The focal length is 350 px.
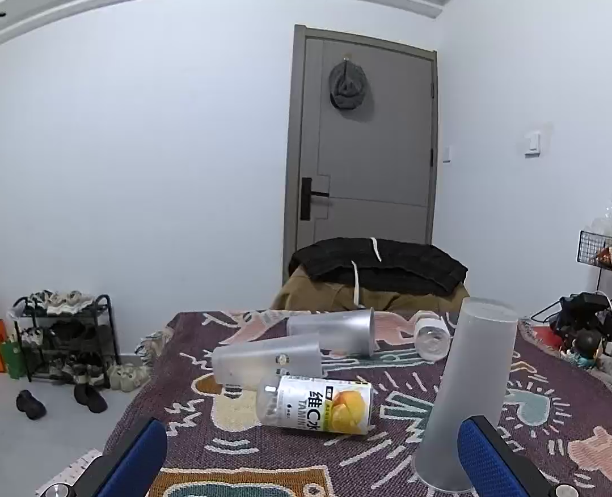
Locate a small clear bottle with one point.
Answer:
(431, 337)

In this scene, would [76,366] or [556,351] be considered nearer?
[556,351]

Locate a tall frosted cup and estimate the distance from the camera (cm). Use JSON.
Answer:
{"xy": [467, 392], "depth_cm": 26.0}

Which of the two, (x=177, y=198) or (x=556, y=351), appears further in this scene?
(x=177, y=198)

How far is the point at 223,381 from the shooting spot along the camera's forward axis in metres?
0.454

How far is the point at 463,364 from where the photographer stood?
0.264m

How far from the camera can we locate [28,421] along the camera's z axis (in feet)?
3.935

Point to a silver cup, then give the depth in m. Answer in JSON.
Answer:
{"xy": [332, 329], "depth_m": 0.589}

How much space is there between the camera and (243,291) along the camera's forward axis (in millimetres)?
1934

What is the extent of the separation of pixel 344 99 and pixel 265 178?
0.616 m

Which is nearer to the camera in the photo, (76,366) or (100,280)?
(76,366)

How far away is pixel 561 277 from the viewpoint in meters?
1.009

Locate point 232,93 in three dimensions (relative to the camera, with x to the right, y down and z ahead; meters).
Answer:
(-0.397, -0.873, 1.780)

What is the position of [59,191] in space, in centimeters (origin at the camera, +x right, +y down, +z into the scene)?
(-144.5, -41.5, 168.5)

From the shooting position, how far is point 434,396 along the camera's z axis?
0.448 metres

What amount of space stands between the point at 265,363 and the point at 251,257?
1.496 metres

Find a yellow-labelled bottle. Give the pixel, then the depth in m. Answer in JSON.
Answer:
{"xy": [316, 404], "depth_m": 0.348}

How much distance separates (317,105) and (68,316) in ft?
5.818

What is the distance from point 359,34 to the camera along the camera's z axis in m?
1.820

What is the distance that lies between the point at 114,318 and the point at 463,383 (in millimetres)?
2042

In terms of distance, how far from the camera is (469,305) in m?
0.281
